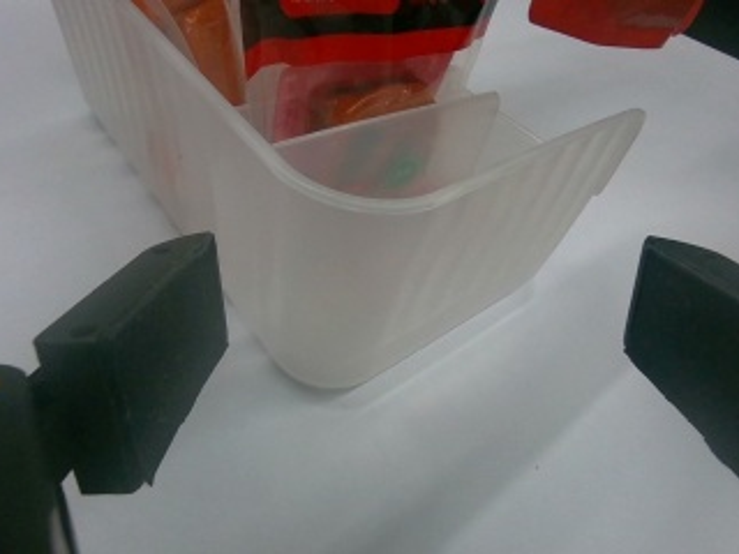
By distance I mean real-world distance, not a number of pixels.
**Compute the norm of the vector from the spot at <282, 213> to the spot at <241, 275>. A rough figure will do. Write numbers in words.**
Five centimetres.

**Would you say the spot at <282, 213> is behind the spot at <5, 63>, depth-wise, from the camera's view? True or false?**
False.

**depth of the spot at <687, 215>
A rough figure will do. Write numbers in words.**
Twenty-nine centimetres.

**Which sits closer to the camera, the spot at <241, 275> or the spot at <88, 345>, in this frame?**
The spot at <88, 345>.

**I want to know how far the spot at <472, 522> is from the camera. A rough figure will do. Write numbers in words.**
Fifteen centimetres.

**I want to know how far the spot at <148, 448> is from the camera. A rough figure will do. Write numbers in words.**
Seven centimetres.

